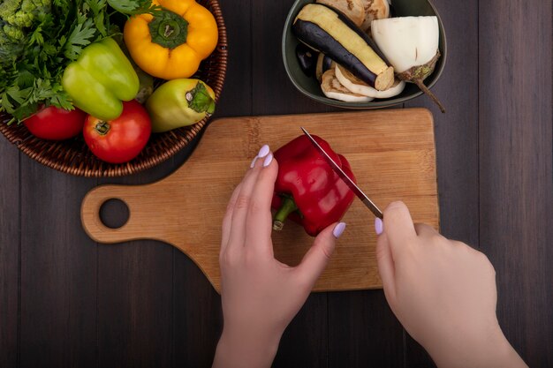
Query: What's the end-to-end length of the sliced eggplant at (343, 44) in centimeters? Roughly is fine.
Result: 12 cm
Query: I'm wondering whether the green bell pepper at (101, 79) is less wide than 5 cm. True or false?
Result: False
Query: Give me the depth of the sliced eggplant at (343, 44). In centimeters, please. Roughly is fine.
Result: 76 cm
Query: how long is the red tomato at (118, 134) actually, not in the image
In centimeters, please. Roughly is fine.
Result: 7 cm
